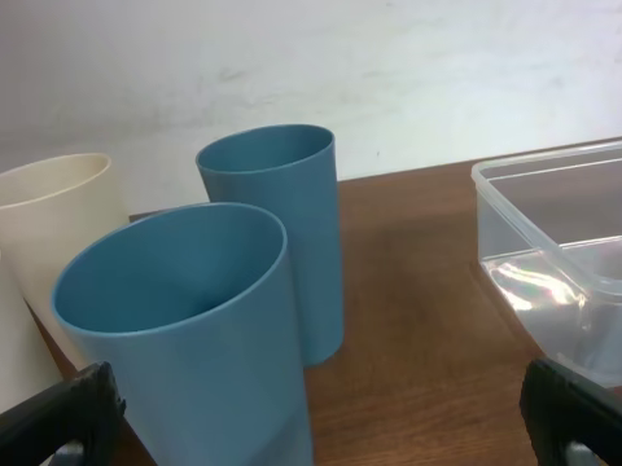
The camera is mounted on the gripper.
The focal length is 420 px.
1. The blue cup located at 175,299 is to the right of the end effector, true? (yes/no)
No.
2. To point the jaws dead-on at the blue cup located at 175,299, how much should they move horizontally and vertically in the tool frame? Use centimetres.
You'd move 8.1cm left and 6.1cm down.
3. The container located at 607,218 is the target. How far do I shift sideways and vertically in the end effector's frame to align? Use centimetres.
Move the gripper 27.1cm right and 9.1cm down.
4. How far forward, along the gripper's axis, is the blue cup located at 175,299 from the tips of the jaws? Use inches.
Estimated 4.7in.
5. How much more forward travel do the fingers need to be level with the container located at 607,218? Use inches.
Looks like 11.7in.
